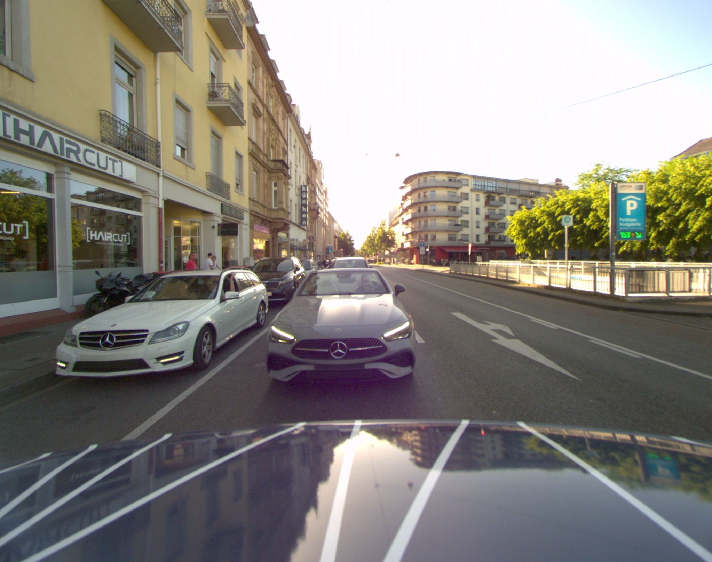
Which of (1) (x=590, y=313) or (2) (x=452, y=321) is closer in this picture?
(2) (x=452, y=321)

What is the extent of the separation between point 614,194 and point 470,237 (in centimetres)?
5557

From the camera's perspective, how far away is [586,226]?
89.2ft

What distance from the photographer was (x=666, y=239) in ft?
66.6

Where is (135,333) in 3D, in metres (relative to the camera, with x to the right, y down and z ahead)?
(-2.86, 0.67, 4.17)

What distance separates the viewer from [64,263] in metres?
7.33

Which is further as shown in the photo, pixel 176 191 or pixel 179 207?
pixel 179 207

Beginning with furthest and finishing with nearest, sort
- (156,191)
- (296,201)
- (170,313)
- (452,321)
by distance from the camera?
1. (296,201)
2. (156,191)
3. (452,321)
4. (170,313)

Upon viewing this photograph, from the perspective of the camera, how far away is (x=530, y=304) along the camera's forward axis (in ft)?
36.6

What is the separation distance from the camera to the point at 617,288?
10.5 metres

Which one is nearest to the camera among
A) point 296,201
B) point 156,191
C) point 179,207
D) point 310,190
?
point 156,191

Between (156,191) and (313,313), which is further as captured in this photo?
(156,191)

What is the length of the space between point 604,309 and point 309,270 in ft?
43.2

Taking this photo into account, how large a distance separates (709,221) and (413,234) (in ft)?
162

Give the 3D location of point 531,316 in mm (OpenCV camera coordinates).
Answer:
(4883, 969, 8863)

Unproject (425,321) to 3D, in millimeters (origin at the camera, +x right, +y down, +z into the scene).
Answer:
(1776, 1028, 8169)

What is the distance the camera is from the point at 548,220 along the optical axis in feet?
97.2

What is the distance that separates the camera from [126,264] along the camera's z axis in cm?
1131

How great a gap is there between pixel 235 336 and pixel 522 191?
77352mm

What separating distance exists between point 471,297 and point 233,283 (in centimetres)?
972

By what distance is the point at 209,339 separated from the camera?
484cm

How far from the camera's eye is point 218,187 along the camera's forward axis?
15.4m

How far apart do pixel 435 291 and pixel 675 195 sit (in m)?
16.9
